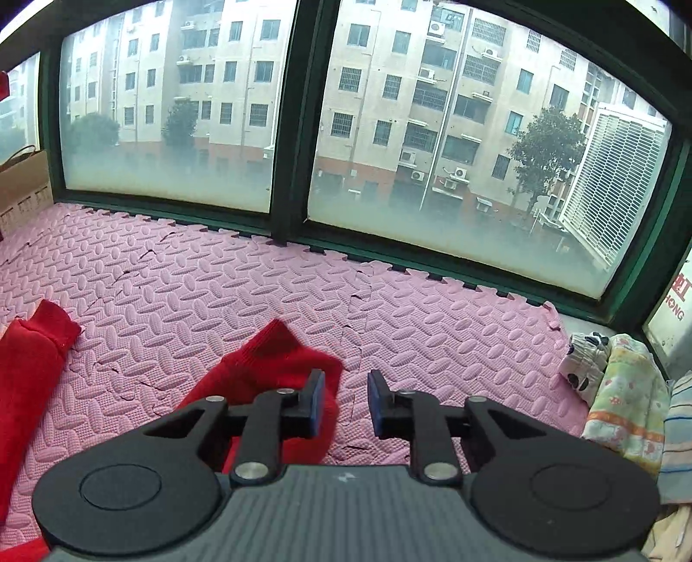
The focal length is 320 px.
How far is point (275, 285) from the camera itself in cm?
36.9

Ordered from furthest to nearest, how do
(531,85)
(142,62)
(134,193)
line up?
(134,193) → (142,62) → (531,85)

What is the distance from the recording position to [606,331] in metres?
0.431

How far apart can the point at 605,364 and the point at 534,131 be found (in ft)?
1.054

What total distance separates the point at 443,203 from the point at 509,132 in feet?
0.485

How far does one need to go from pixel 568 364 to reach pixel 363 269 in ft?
0.950

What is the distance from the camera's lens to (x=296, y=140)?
381 millimetres

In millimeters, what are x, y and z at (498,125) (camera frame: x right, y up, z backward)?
(208, 238, -356)

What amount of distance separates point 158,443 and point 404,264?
430 millimetres

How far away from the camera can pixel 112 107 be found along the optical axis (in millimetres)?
401

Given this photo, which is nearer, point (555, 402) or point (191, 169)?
point (555, 402)

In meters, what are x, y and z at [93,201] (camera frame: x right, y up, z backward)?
(-0.512, 0.200, -0.482)

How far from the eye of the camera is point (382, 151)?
41.0cm

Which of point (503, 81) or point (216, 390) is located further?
point (503, 81)

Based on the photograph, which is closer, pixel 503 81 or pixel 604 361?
pixel 604 361

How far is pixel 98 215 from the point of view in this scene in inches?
17.46

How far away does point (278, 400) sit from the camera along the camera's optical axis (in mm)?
89

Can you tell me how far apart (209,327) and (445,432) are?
10.91 inches

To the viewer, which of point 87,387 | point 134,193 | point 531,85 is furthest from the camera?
point 134,193

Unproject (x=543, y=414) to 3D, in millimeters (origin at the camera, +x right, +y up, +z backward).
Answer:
(202, -117, -267)

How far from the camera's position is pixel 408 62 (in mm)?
328

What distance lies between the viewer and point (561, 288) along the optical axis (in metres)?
0.470

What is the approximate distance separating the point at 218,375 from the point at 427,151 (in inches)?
15.21
